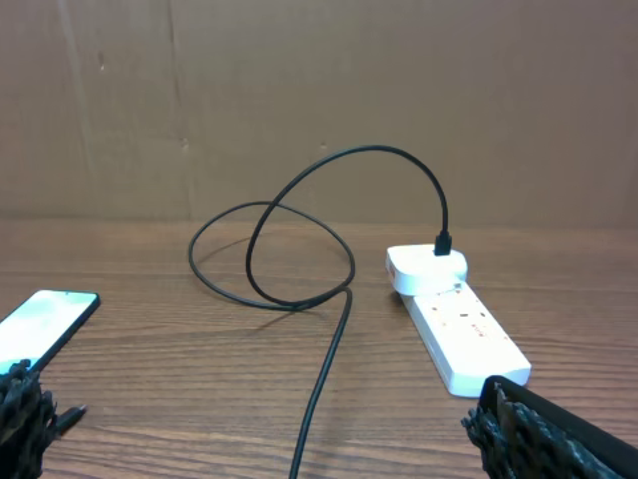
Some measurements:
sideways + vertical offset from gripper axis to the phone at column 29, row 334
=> The gripper should go 0.222 meters to the left and 0.173 meters down.
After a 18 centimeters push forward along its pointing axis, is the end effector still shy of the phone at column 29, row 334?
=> yes
